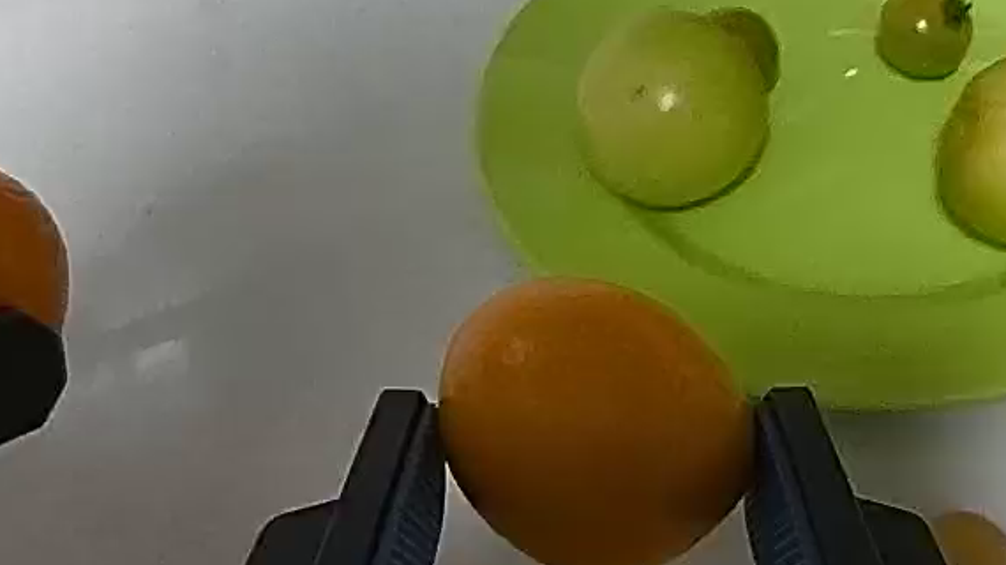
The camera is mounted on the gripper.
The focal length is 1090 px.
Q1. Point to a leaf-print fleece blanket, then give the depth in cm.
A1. I don't see a leaf-print fleece blanket.

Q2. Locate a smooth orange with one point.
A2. (592, 422)

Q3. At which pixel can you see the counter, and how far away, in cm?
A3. (226, 149), 33.9 centimetres

